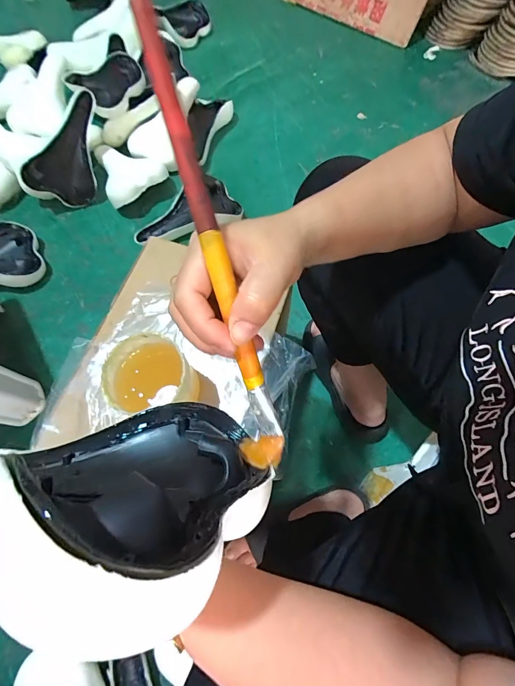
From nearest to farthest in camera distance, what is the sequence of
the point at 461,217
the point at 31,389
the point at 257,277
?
the point at 257,277, the point at 461,217, the point at 31,389

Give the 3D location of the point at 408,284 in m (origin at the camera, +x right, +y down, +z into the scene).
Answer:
(0.162, -0.063, 0.365)

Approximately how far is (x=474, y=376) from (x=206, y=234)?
7.94 inches

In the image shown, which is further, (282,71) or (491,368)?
(282,71)

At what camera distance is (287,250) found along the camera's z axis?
21.8 cm

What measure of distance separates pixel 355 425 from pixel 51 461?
22.03 inches

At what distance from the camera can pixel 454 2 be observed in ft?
3.404

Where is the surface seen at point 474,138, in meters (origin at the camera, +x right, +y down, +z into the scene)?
(0.167, -0.157, 0.255)

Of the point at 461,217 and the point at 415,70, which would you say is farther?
the point at 415,70

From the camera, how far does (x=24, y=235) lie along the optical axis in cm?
79.9

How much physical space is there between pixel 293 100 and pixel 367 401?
0.958m

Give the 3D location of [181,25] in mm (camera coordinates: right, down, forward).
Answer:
(-237, -998, 1053)

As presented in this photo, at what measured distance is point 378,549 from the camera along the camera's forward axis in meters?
0.306

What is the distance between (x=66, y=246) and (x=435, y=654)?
95.1 cm

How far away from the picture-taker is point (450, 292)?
13.93 inches

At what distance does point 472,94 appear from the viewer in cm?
104.4

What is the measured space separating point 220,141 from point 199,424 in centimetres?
94.7

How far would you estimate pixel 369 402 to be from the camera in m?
0.578

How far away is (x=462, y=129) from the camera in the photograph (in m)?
0.270

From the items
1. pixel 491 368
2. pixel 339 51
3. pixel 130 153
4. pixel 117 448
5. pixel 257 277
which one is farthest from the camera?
pixel 339 51

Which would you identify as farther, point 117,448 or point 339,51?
point 339,51

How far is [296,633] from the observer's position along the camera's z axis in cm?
20.6

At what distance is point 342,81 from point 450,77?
13.50 inches
